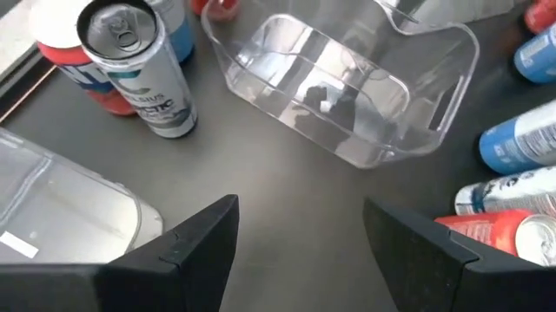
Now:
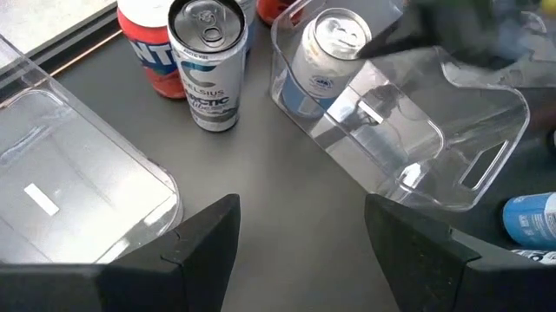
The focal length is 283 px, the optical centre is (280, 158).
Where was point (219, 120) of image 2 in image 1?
[175, 125]
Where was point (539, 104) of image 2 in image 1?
[495, 33]
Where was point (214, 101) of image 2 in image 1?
[159, 107]
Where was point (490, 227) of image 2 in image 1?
[470, 164]
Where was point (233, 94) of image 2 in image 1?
[176, 95]
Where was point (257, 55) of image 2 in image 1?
[203, 53]
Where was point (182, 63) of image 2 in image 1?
[110, 75]
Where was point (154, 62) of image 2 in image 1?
[90, 83]
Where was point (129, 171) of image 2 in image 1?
[104, 197]
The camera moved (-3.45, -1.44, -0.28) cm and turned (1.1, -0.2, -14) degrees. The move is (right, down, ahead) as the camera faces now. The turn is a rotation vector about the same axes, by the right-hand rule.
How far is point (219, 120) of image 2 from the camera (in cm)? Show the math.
Same point in image 1: (175, 125)
Lens distortion: small
With the camera's turn undone = (175, 125) rotated by (-1.1, 0.2, 14) degrees = (187, 106)
Shift in x = 187 − 219 = -32 px
Pixels from centre = 187 − 280 = -93 px
Depth = (focal length × move right − pixels from centre × move ahead) / shift = (283 × (-3.45) − (-93) × (-0.28)) / (-32) = (-976.35 − 26.04) / (-32) = -1002.39 / (-32) = 31.3 cm
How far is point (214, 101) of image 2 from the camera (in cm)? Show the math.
Same point in image 1: (159, 107)
Lens distortion: small
With the camera's turn undone = (159, 107) rotated by (-1.1, 0.2, 14) degrees = (176, 85)
Shift in x = 176 − 214 = -38 px
Pixels from centre = 176 − 280 = -104 px
Depth = (focal length × move right − pixels from centre × move ahead) / shift = (283 × (-3.45) − (-104) × (-0.28)) / (-38) = (-976.35 − 29.12) / (-38) = -1005.47 / (-38) = 26.5 cm
